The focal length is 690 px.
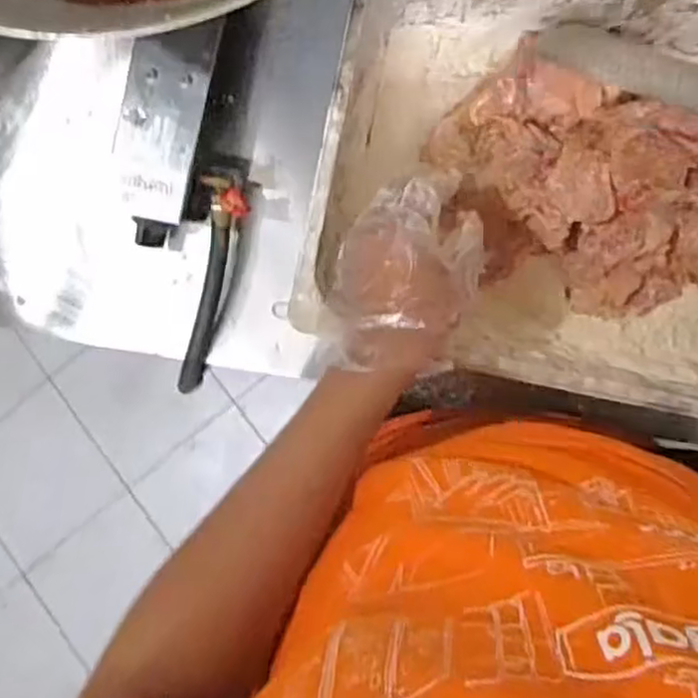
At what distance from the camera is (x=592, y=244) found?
587 mm

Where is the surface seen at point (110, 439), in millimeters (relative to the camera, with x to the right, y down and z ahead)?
(-515, 170, 1549)

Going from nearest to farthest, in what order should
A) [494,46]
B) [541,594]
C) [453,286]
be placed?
1. [541,594]
2. [453,286]
3. [494,46]

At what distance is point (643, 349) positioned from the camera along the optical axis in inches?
23.77

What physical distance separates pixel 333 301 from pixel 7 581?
4.657 feet

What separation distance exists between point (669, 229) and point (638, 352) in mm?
113

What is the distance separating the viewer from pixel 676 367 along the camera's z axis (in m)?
0.59

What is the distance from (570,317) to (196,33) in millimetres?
432

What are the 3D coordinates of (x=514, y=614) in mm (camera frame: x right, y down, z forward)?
(71, 107, 327)

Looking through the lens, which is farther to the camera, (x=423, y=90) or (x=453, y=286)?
(x=423, y=90)

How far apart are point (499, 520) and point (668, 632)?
110 mm

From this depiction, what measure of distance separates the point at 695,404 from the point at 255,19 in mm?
556

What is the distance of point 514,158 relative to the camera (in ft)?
1.98

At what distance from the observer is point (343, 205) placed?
59.2cm

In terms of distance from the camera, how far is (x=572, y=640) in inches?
11.88

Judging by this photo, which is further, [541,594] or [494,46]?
[494,46]

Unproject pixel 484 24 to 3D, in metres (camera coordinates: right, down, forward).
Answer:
(0.127, -0.307, 0.597)

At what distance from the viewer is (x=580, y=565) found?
33.1 cm

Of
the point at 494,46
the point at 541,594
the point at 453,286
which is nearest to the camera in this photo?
the point at 541,594

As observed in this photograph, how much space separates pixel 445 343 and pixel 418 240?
0.08 metres

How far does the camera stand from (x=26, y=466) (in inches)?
64.64

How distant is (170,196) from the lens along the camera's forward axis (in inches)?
24.96
